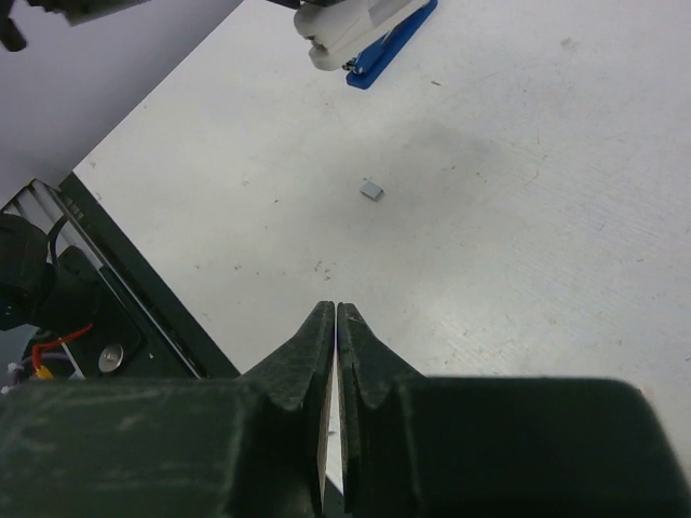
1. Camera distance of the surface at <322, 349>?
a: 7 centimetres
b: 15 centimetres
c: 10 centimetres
c: 10 centimetres
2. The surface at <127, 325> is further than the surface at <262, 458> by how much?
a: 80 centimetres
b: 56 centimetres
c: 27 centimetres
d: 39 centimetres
d: 39 centimetres
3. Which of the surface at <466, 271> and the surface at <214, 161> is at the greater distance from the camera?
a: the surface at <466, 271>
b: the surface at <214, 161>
b: the surface at <214, 161>
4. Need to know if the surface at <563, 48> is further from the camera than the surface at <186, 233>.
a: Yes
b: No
b: No
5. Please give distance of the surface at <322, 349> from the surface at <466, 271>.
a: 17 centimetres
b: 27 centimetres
b: 27 centimetres
